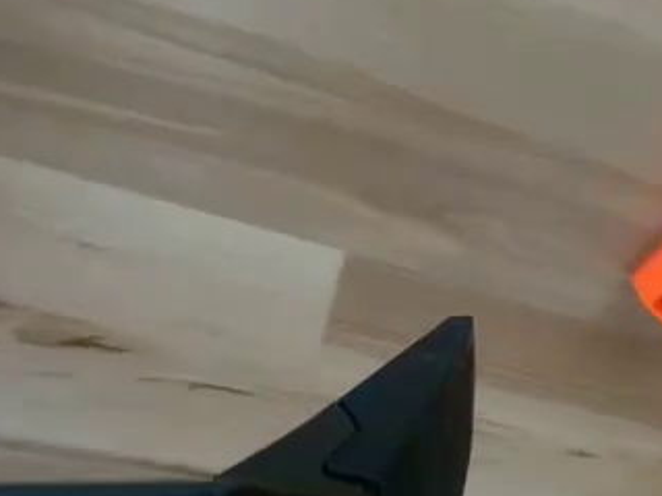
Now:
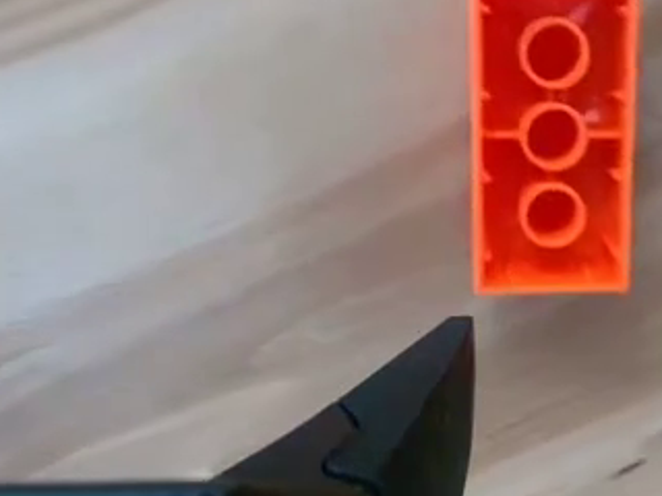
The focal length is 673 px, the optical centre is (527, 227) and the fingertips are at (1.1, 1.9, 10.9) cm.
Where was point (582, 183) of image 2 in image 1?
out of view
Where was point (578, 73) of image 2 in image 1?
out of view
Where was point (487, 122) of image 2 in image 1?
out of view
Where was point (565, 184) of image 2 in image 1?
out of view
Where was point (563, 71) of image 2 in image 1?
out of view
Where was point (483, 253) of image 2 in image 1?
out of view
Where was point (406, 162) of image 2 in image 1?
[645, 186]
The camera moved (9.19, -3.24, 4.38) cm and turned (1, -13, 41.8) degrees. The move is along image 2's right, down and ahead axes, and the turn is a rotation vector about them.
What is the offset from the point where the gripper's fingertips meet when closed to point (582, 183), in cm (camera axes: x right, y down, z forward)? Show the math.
Match in image 1: out of view, so can't triangulate
Depth by eye ≈ 13.9 cm
Right of the camera = (x - centre x) × depth / focal length = (582 - 527) × 13.9 / 673 = 1.1 cm
Down from the camera = (y - centre y) × depth / focal length = (183 - 227) × 13.9 / 673 = -0.9 cm
From the fingertips = (right, down, depth) - fingertips = (1.1, -0.9, 13.9) - (1.1, 1.9, 10.9) = (0.0, -2.8, 3.0) cm
Between the fingers? no
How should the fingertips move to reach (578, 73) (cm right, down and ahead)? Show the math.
Match in image 1: out of view, so can't triangulate
Depth by eye ≈ 12.9 cm
Right of the camera = (x - centre x) × depth / focal length = (578 - 527) × 12.9 / 673 = 1.0 cm
Down from the camera = (y - centre y) × depth / focal length = (73 - 227) × 12.9 / 673 = -3.0 cm
From the fingertips = (right, down, depth) - fingertips = (1.0, -3.0, 12.9) - (1.1, 1.9, 10.9) = (-0.1, -4.9, 2.0) cm
Between the fingers? no
